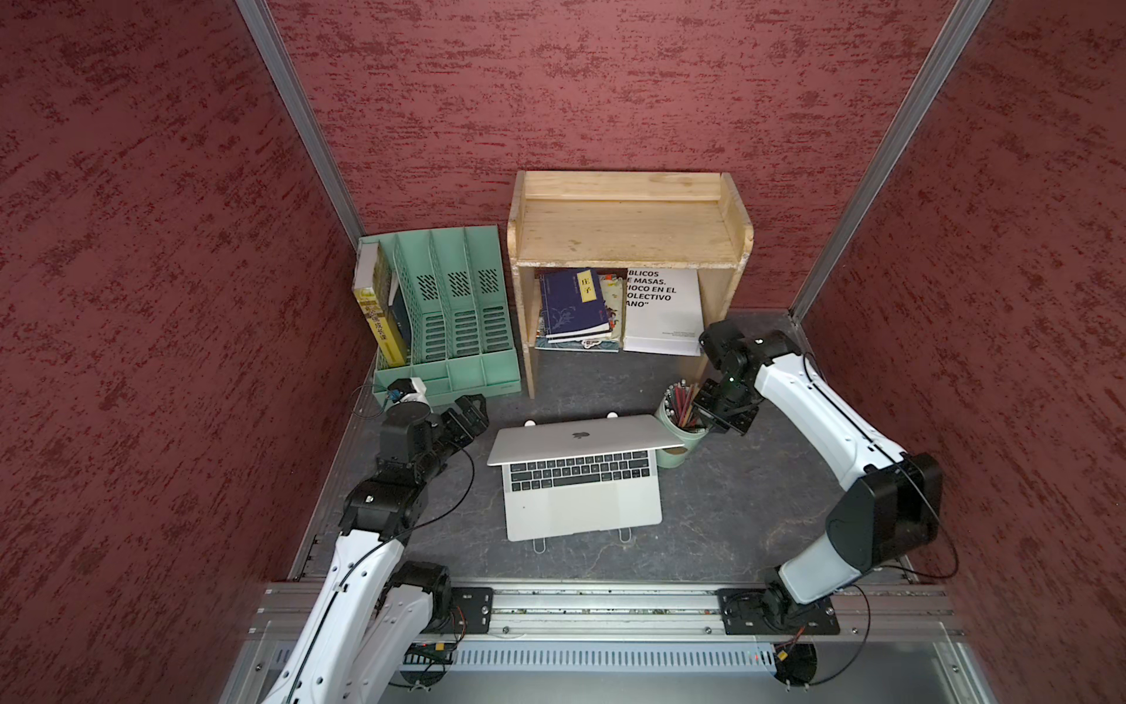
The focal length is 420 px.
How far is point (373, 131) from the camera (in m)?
0.880
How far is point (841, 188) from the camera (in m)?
0.979
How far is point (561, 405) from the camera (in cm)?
103.6
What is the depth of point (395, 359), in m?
1.060
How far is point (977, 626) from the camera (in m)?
0.717
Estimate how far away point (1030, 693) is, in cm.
63.3
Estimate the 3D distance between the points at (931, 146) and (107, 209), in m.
1.295
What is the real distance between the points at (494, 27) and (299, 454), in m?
0.893
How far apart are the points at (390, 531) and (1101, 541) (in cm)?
89.3
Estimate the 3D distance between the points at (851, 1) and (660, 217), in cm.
46.4
